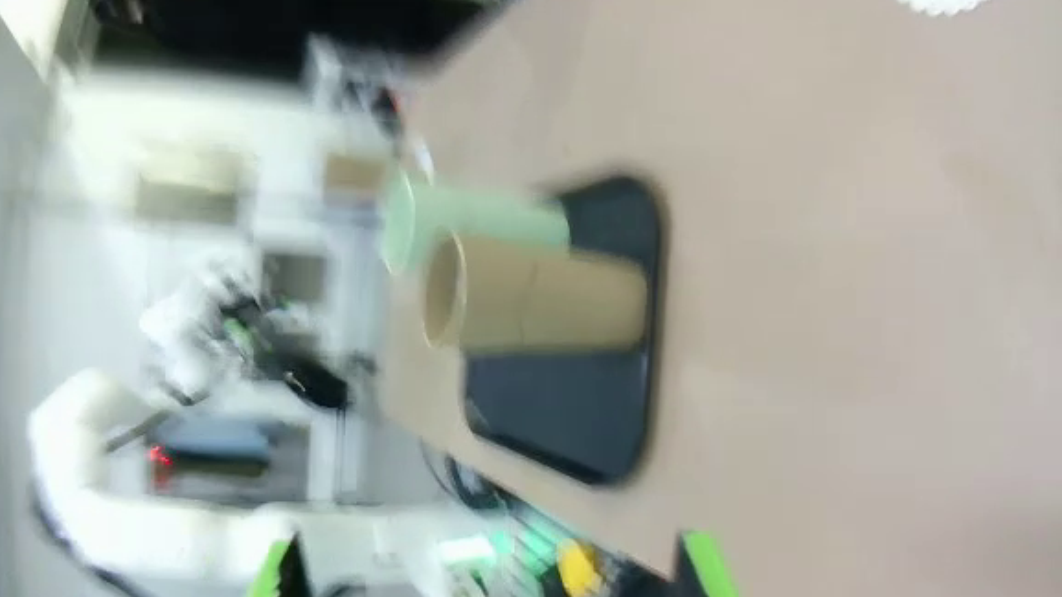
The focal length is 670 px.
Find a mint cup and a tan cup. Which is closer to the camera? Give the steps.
Mint cup: pixel (423, 214), depth ≈ 53.4 cm
Tan cup: pixel (500, 296), depth ≈ 42.9 cm
Comparison: 42.9 < 53.4
Answer: tan cup
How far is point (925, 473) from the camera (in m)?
0.281
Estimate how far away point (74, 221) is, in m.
3.587
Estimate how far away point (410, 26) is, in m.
2.227
